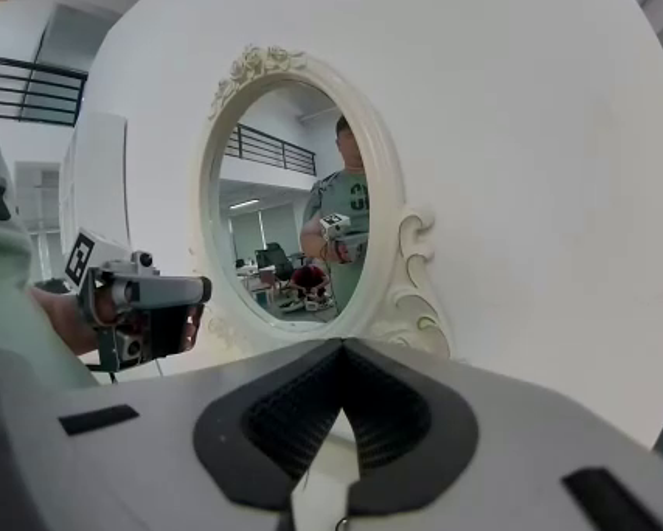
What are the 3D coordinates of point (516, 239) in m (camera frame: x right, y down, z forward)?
(0.276, -0.030, 0.294)

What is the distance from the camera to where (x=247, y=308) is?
1.953ft

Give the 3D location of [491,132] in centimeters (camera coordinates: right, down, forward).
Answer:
(24.2, -19.2, 27.3)

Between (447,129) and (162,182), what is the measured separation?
87.9cm

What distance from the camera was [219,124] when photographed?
1.667 ft

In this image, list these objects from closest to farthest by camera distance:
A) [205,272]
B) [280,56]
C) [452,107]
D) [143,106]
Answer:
[452,107]
[280,56]
[205,272]
[143,106]

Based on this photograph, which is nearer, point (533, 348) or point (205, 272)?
point (533, 348)

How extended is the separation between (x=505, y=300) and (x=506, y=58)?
0.39 metres

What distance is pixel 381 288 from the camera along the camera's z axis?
0.40m

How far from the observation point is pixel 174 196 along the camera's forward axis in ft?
2.14

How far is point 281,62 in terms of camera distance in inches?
14.84

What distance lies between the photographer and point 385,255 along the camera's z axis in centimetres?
37.8

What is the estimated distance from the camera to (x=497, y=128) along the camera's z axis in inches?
10.51

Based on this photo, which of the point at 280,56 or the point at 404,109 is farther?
the point at 280,56

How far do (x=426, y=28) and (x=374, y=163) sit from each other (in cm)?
27.0

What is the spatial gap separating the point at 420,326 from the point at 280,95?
57.0cm

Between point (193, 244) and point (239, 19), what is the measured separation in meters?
0.65

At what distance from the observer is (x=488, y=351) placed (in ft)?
1.12

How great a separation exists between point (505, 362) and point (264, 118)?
71.1cm

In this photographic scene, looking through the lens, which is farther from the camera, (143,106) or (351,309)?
(143,106)

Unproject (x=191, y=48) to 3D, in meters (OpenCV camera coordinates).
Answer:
(-0.489, -0.711, 0.522)

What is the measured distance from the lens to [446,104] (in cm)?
28.9

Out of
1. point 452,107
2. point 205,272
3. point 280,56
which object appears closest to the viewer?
point 452,107
